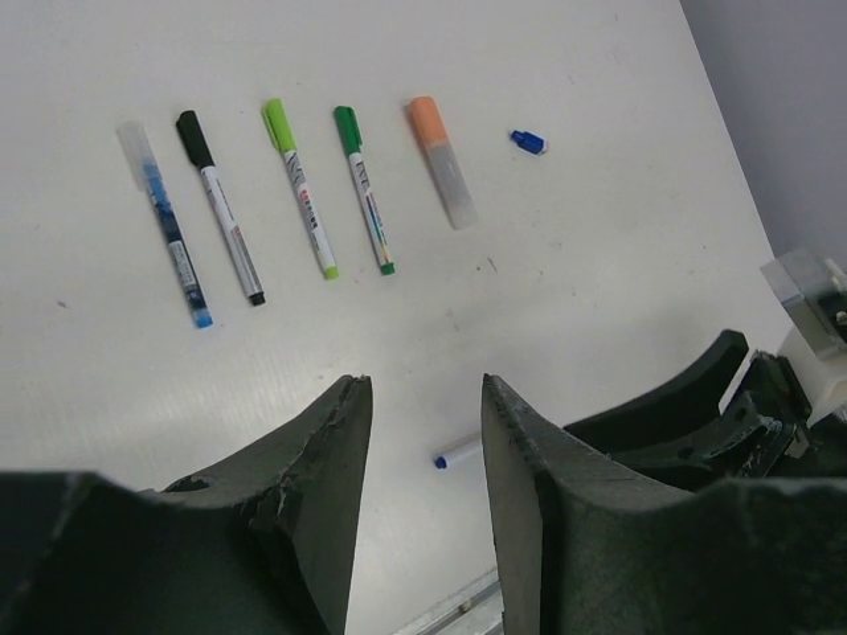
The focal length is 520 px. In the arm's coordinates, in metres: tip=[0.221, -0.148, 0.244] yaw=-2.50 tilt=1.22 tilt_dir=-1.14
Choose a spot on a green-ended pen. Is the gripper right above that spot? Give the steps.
Green-ended pen: pixel (274, 113)
Spot straight below the gripper: (257, 433)
Gap right in the image ≈ -0.013 m (measured in the arm's xy plane; from this camera angle, the point appears right of the landing spot)
Gap up in the image ≈ 0.231 m
Image right, in the arm's axes = (cos(yaw), sin(yaw)) = (cos(-2.50), sin(-2.50)) = (-0.801, -0.598)
Image up, in the arm's axes = (-sin(yaw), cos(yaw)) = (0.598, -0.801)
Move = gap right × image right + gap up × image up = -0.013 × (-0.801, -0.598) + 0.231 × (0.598, -0.801) = (0.149, -0.177) m
New position = tip + move = (0.221, -0.148) + (0.149, -0.177) = (0.370, -0.325) m
Distance to move = √(0.149² + (-0.177)²) = 0.231 m
Lined up (within 0.02 m)? 0.231 ≥ 0.02, so no
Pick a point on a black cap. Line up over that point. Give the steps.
Black cap: pixel (189, 131)
Spot straight below the gripper: (257, 433)
Gap right in the image ≈ -0.067 m
Gap up in the image ≈ 0.197 m
Image right, in the arm's axes = (cos(yaw), sin(yaw)) = (cos(-2.50), sin(-2.50)) = (-0.801, -0.598)
Image up, in the arm's axes = (-sin(yaw), cos(yaw)) = (0.598, -0.801)
Move = gap right × image right + gap up × image up = -0.067 × (-0.801, -0.598) + 0.197 × (0.598, -0.801) = (0.171, -0.118) m
New position = tip + move = (0.221, -0.148) + (0.171, -0.118) = (0.392, -0.266) m
Distance to move = √(0.171² + (-0.118)²) = 0.208 m
Lined up before the move (within 0.02 m)? 0.208 ≥ 0.02, so no
